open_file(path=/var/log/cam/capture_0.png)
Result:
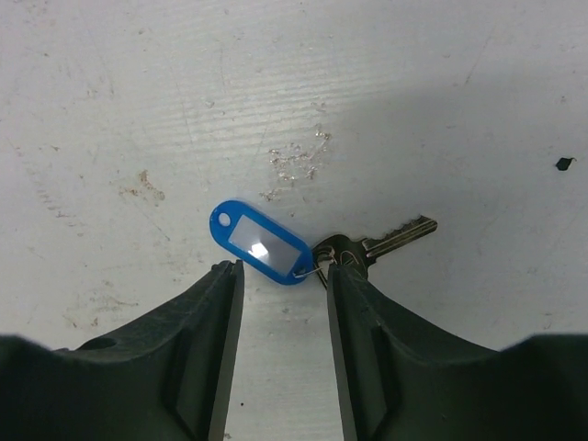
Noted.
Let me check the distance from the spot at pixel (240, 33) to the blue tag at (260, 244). 8.5 cm.
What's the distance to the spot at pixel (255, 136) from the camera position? 16.3 cm.
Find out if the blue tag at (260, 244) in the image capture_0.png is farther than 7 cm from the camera Yep.
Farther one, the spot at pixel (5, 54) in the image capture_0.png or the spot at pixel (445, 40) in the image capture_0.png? The spot at pixel (5, 54) in the image capture_0.png.
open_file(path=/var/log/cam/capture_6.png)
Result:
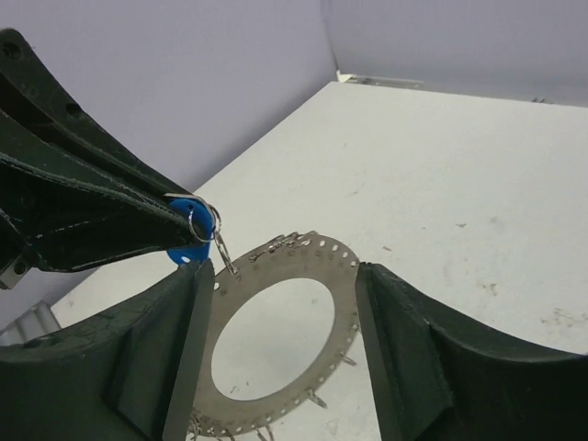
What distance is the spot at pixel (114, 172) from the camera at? 17.7 cm.
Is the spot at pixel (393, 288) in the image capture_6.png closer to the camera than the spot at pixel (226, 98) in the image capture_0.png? Yep.
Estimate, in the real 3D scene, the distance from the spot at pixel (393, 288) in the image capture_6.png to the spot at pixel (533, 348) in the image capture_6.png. 4.3 cm.
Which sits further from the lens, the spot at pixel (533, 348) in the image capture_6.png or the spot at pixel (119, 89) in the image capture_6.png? The spot at pixel (119, 89) in the image capture_6.png.
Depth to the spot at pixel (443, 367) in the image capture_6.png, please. 6.9 cm.
